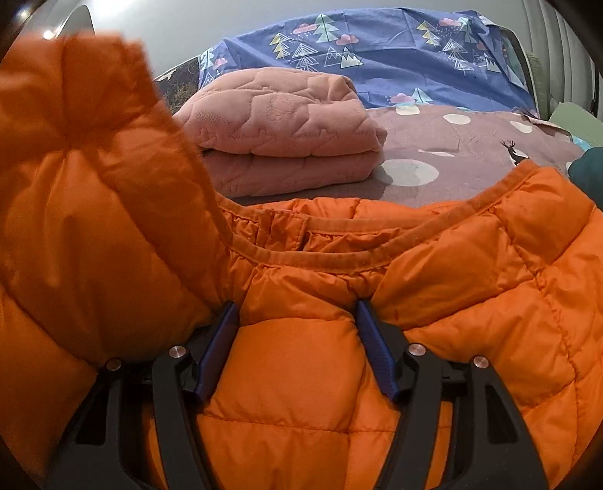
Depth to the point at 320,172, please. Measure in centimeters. Depth: 19.7 centimeters.
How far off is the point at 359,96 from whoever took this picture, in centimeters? Its depth is about 66.7 centimeters.
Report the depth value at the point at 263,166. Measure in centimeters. 19.3 centimeters or so.
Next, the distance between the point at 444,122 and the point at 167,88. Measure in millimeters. It's about 1260 millimeters.
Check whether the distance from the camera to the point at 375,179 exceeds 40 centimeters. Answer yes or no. no
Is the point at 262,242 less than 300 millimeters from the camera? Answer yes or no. yes
